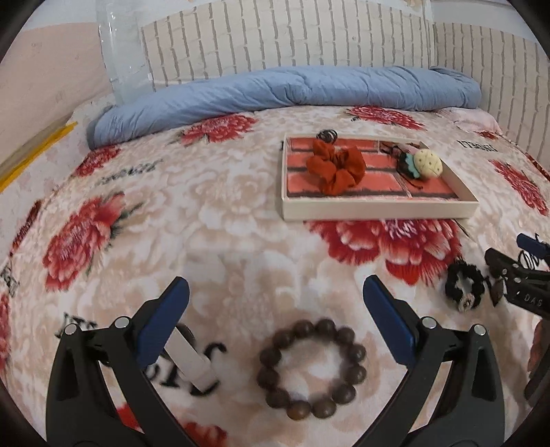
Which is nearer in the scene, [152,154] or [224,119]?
[152,154]

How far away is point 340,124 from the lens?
54.6cm

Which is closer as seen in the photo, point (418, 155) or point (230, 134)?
point (418, 155)

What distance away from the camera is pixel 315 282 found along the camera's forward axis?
211 mm

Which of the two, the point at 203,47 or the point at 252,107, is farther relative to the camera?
the point at 203,47

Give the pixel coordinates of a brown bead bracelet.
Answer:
(311, 370)

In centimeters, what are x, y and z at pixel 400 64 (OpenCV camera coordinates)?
(80.3, -98.3, 90.2)

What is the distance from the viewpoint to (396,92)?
65.7 cm

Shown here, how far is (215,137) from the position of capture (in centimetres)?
54.5

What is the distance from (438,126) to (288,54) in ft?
2.75

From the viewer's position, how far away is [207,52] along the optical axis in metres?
0.84

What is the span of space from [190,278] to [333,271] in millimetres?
159

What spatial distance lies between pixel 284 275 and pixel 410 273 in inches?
5.66

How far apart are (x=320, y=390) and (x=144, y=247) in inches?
10.94

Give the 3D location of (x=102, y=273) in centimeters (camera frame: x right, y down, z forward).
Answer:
(-25.0, 7.9, 22.6)

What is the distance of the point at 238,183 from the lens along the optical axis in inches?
14.00

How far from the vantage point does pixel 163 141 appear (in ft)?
2.01

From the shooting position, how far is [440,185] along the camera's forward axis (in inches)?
12.38
